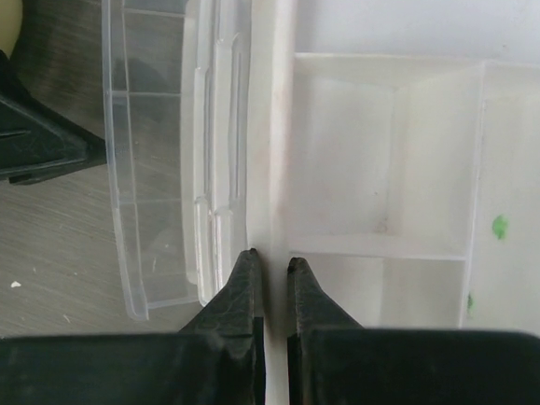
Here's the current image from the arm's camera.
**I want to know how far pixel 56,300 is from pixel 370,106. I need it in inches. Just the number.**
15.5

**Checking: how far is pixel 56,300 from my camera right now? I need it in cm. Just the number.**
43.5

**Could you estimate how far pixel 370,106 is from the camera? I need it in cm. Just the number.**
20.4

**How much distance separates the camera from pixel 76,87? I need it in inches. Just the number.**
16.3

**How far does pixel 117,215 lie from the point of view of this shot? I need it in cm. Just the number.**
41.9

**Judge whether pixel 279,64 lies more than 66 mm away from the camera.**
yes

